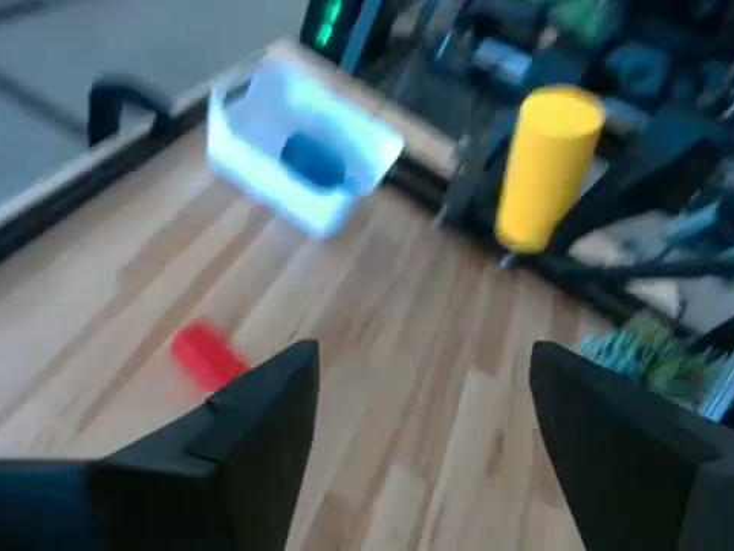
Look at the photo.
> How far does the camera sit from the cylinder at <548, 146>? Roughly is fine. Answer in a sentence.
The distance from the camera to the cylinder at <548, 146> comes out to 182 millimeters.
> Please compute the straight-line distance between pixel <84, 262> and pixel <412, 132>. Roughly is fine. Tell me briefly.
As the crow flies, pixel <84, 262> to pixel <412, 132> is 510 millimeters.
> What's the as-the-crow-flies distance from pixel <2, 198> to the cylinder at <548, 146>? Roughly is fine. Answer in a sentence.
The estimated distance from the cylinder at <548, 146> to pixel <2, 198> is 1680 millimeters.
